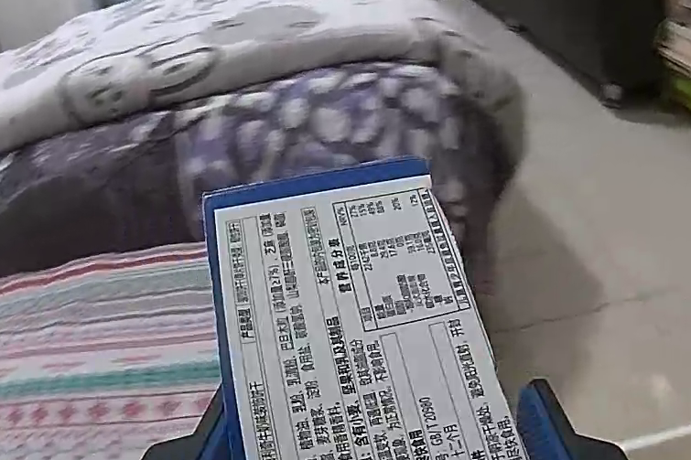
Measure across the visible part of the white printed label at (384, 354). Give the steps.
Physical size: about 5.2 cm
Opposite edges: (232, 387), (484, 334)
Size in the image = sqrt((484 - 232)^2 + (387 - 334)^2) = 258 px
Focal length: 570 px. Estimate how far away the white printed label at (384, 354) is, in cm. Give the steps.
Distance = focal length * physical size / size in the image = 570 * 5.2 / 258 = 11.5 cm
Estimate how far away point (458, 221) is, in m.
0.538
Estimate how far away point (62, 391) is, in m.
0.366
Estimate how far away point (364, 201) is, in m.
0.131
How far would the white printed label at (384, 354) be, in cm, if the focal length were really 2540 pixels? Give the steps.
Distance = focal length * physical size / size in the image = 2540 * 5.2 / 258 = 51.2 cm
